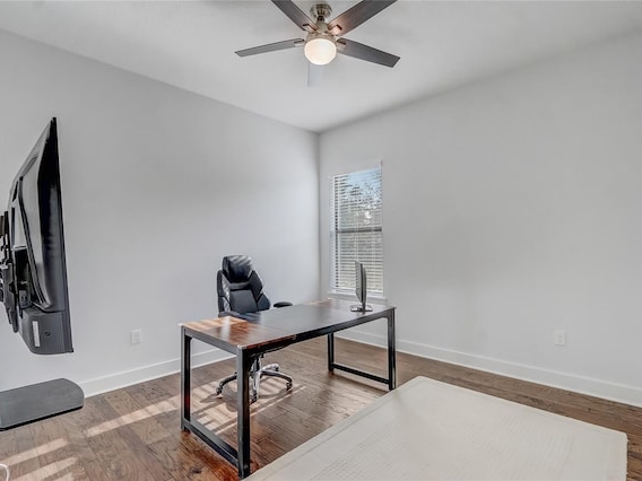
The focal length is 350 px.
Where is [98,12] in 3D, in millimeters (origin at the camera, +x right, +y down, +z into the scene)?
(-1497, -1535, 2341)

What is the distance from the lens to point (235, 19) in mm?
2424

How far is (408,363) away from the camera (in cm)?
354

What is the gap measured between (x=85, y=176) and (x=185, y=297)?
1396mm

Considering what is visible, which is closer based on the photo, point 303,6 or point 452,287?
point 303,6

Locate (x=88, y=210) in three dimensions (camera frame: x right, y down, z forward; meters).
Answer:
(-1.93, -0.25, 2.88)

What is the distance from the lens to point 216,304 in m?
3.72

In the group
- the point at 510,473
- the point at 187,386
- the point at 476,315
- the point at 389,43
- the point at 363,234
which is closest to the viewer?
the point at 510,473

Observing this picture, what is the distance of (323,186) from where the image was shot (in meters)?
4.89

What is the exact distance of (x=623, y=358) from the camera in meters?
2.66

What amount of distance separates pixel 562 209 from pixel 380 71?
197 centimetres

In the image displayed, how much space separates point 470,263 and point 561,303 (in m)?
0.81

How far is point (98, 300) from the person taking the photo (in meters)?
2.91

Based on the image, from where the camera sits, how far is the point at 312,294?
15.8 ft

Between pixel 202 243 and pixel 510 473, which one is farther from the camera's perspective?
pixel 202 243

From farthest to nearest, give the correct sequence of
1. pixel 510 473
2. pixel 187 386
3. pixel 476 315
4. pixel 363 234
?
pixel 363 234 → pixel 476 315 → pixel 187 386 → pixel 510 473

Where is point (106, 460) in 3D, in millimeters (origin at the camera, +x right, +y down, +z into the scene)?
(-1224, 1257, 1986)

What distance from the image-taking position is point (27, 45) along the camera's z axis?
2622 millimetres

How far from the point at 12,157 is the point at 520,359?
14.6 ft

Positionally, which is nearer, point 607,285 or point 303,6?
point 303,6

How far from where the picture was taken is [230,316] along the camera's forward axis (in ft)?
8.59

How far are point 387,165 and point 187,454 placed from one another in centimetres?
341

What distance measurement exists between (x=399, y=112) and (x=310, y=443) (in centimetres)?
347
